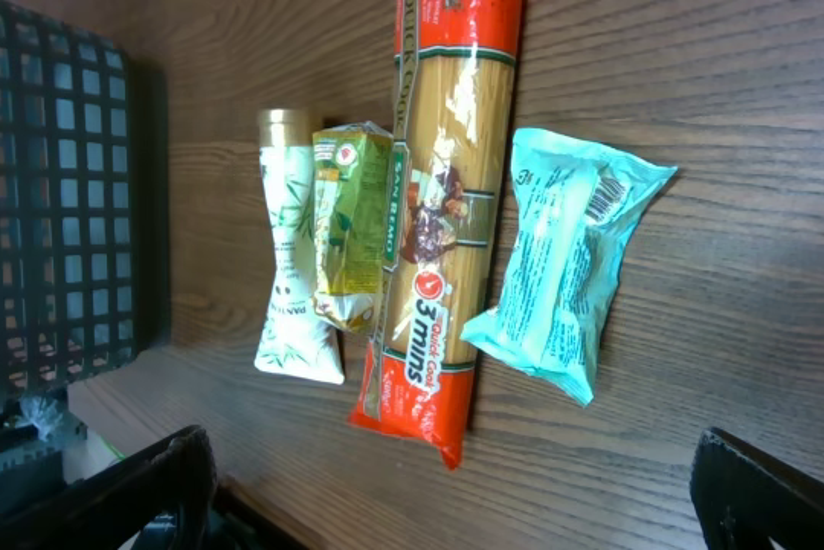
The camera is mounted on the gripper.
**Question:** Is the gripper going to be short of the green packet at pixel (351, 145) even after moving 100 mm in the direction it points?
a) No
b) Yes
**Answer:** b

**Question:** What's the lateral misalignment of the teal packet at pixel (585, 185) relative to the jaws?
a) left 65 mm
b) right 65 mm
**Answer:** b

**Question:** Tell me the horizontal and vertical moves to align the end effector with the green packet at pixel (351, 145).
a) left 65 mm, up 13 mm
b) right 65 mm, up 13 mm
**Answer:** a

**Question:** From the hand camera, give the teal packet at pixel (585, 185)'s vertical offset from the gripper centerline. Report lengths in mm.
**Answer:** up 9 mm

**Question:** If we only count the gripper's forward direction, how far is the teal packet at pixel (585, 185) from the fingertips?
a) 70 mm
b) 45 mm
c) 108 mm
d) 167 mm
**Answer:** d

